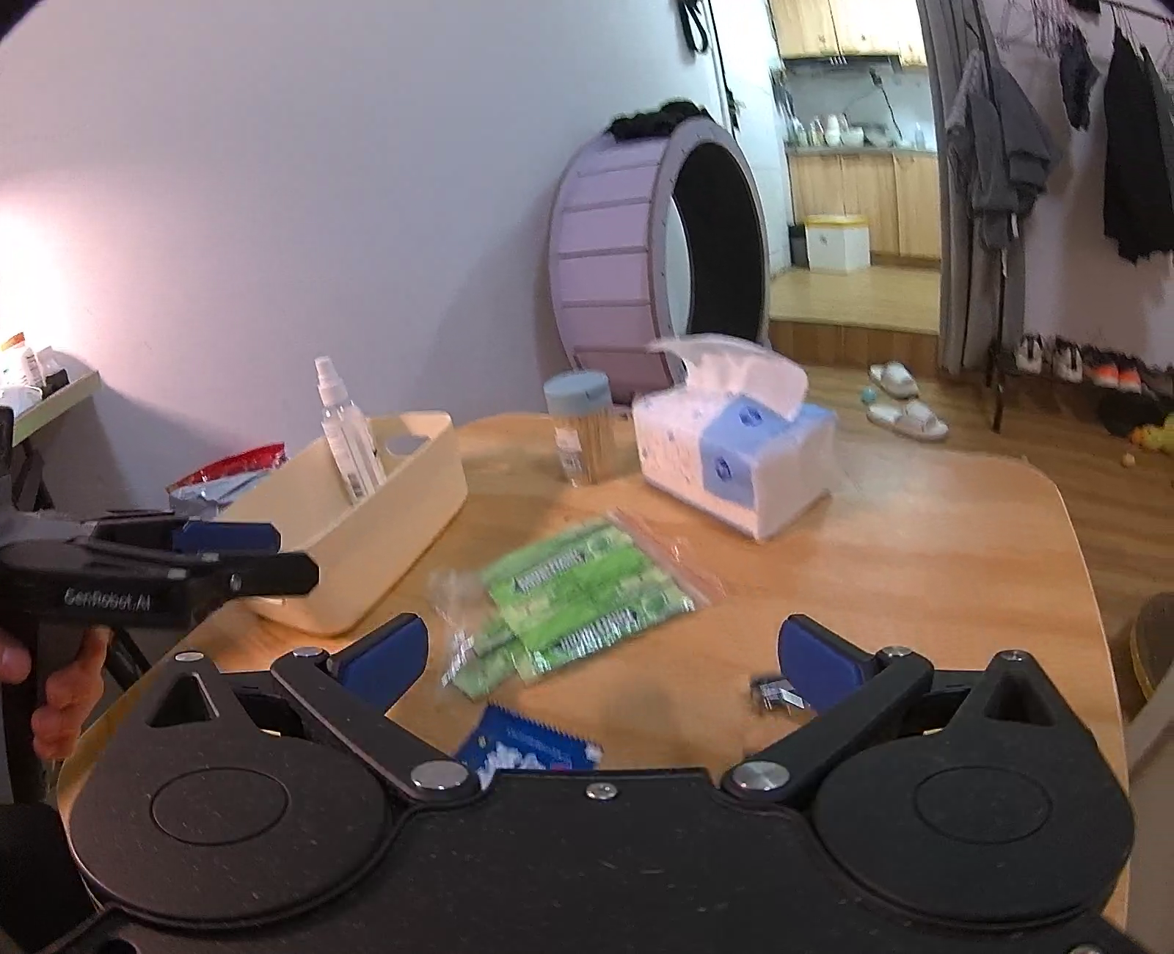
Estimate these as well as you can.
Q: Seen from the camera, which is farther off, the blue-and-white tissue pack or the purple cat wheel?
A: the purple cat wheel
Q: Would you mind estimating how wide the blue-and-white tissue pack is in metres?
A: 0.13 metres
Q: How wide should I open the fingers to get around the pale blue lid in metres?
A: 0.04 metres
